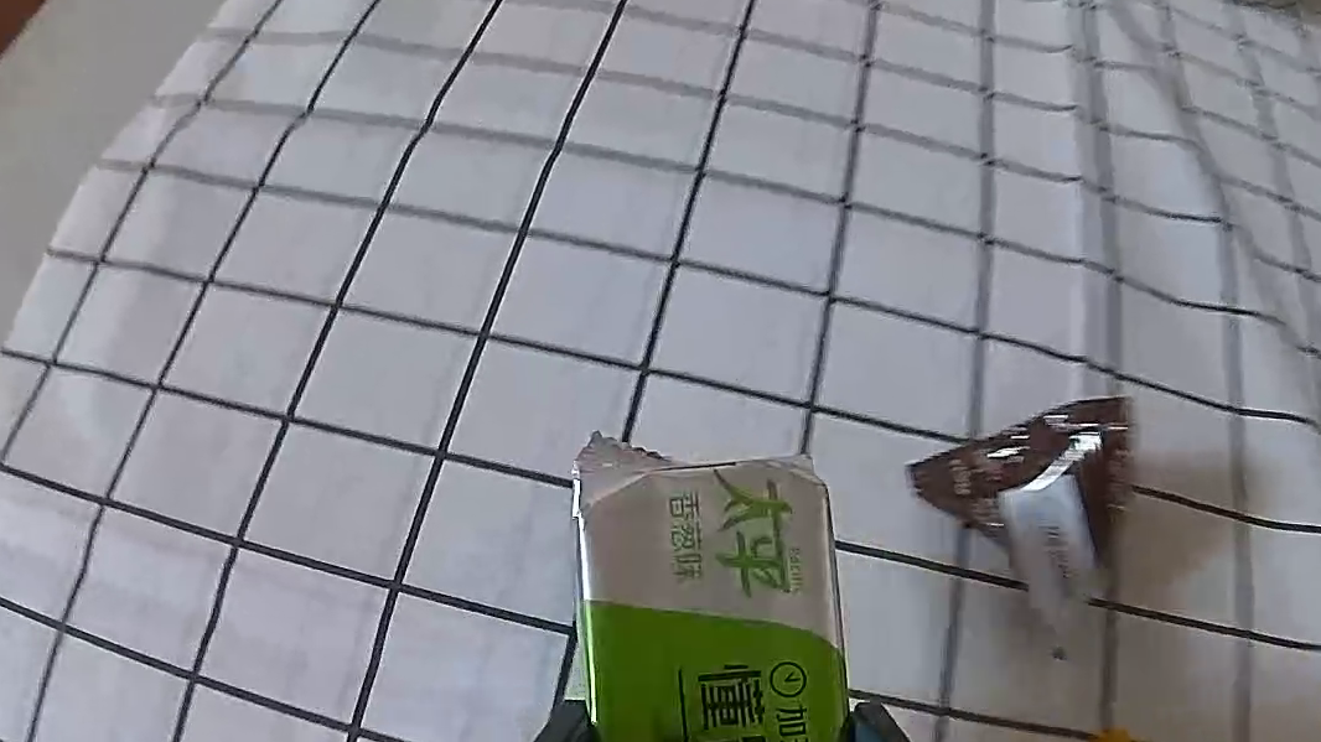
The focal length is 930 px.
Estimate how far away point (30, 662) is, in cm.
20.1
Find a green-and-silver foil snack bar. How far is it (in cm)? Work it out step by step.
Position in the image: (724, 668)
Opposite edges: (592, 719), (847, 699)
Span in pixels = √((847 - 592)² + (719 - 699)²) = 256 px
True span ≈ 3.9 cm
Distance = focal length · true span / span in pixels = 930 · 3.9 / 256 = 14.2 cm
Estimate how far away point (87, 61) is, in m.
0.285
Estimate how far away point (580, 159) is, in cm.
27.9
